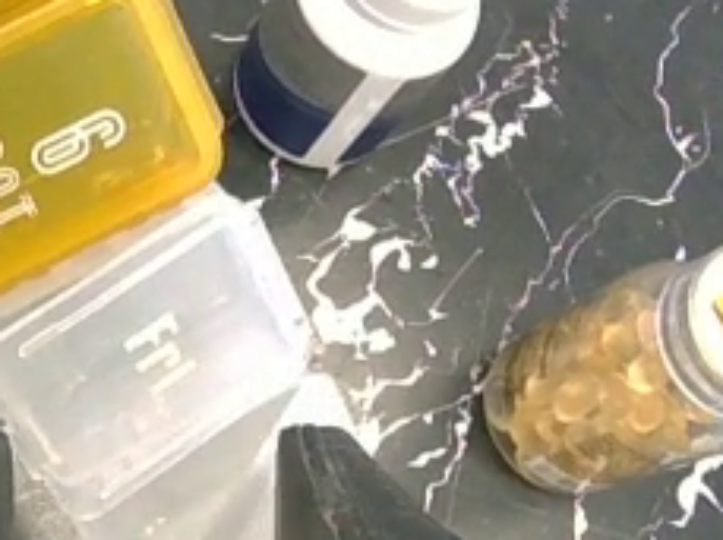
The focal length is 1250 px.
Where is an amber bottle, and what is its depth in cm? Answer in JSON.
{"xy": [658, 367], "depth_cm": 28.8}
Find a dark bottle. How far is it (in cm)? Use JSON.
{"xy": [374, 14], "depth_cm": 29.8}
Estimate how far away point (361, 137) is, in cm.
34.9
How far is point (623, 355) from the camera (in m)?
0.298
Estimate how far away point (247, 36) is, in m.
0.356
